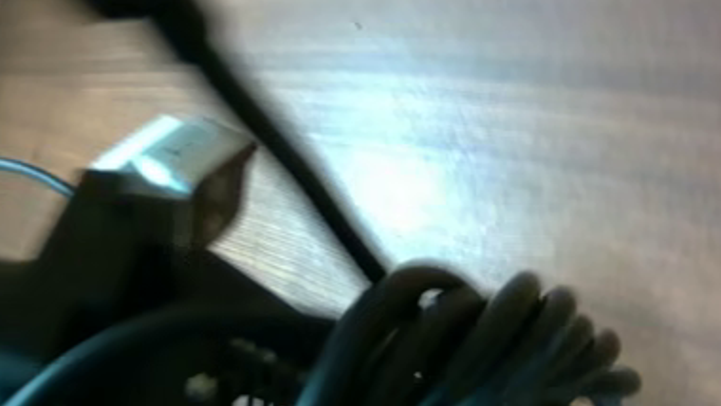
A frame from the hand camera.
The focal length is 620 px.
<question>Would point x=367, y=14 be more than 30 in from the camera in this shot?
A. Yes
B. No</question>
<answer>B</answer>
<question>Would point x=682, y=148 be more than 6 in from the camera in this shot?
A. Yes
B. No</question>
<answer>A</answer>
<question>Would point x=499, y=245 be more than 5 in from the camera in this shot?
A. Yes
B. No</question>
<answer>A</answer>
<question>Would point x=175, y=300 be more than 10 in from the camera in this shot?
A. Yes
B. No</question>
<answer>B</answer>
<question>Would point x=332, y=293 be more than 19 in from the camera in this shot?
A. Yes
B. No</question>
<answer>B</answer>
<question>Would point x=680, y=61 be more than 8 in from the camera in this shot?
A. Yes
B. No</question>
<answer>A</answer>
